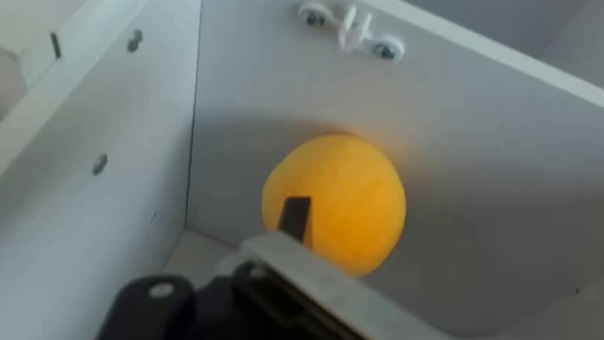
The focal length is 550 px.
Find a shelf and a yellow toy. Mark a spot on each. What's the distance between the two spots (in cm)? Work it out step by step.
Shelf: at (492, 166), depth ≈ 25.3 cm
Yellow toy: at (355, 205), depth ≈ 23.4 cm
Gap across the image ≈ 6.4 cm
Depth gap = 25.3 - 23.4 = 1.9 cm
Total distance = √(gap across the image² + depth gap²) = √(6.4² + 1.9²) = 6.7 cm
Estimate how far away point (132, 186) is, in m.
0.237
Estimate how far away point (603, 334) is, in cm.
28.8
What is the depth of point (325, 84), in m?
0.240
